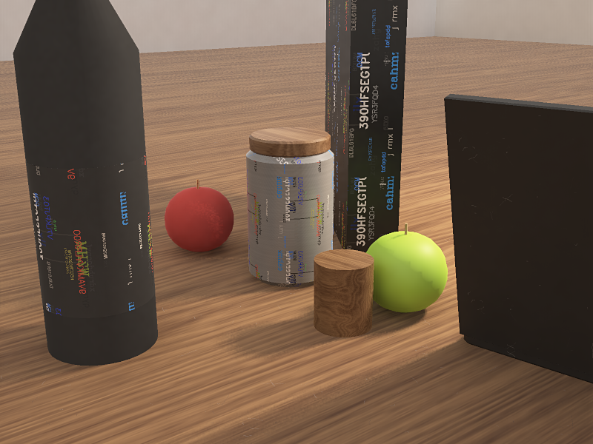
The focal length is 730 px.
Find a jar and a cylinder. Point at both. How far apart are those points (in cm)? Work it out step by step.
Jar: at (288, 203), depth ≈ 67.6 cm
Cylinder: at (343, 292), depth ≈ 59.2 cm
Difference across the image ≈ 8.7 cm
Depth difference = 67.6 - 59.2 = 8.4 cm
Total distance = √(difference across the image² + depth difference²) = √(8.7² + 8.4²) = 12.1 cm
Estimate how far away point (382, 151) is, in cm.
75.3
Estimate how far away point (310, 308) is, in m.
0.658
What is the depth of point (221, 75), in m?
2.490
